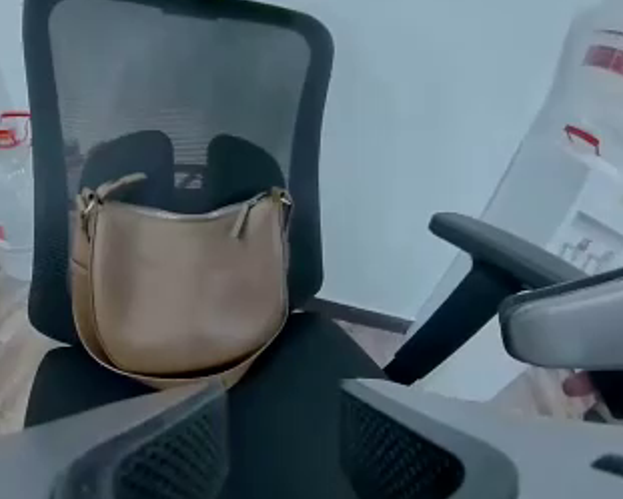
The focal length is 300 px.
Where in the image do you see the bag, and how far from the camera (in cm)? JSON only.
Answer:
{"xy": [181, 281], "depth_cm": 34.9}

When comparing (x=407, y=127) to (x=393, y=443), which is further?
(x=407, y=127)

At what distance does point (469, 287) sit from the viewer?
0.344 m

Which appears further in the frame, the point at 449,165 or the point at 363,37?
the point at 449,165

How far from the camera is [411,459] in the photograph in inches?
2.97

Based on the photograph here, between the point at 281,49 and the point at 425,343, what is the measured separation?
543mm

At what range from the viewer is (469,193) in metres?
0.844

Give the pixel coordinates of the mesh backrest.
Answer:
(177,99)

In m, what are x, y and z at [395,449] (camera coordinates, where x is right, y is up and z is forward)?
(0.026, -0.060, 0.082)

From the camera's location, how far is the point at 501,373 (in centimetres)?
89.9

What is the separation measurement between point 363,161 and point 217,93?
0.467 m

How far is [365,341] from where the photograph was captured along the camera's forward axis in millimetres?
1073

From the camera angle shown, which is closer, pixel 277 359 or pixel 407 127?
pixel 277 359

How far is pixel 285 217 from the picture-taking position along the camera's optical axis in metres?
0.420

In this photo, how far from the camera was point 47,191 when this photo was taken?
29.6 centimetres

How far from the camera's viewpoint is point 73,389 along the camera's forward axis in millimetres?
296

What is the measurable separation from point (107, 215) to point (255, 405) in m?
0.298

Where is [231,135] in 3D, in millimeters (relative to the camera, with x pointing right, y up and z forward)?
(-121, 177, 435)

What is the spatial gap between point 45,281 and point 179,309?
0.193 m
